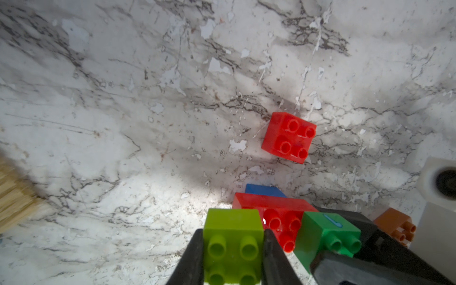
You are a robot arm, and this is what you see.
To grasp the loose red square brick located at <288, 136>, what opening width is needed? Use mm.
36

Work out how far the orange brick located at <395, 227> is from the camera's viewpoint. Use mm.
178

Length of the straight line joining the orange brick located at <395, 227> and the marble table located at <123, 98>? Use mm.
291

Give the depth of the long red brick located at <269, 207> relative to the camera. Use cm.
10.9

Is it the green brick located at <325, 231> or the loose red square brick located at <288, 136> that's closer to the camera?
green brick

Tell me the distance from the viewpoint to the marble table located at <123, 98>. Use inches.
4.4

